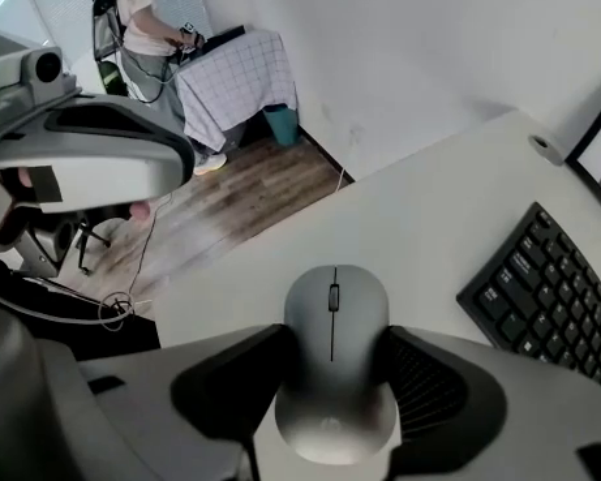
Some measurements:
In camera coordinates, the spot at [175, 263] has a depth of 115 centimetres.
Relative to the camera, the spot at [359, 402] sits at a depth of 7 centimetres.
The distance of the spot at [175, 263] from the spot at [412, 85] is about 142 centimetres.
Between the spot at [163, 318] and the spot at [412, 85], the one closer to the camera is the spot at [163, 318].
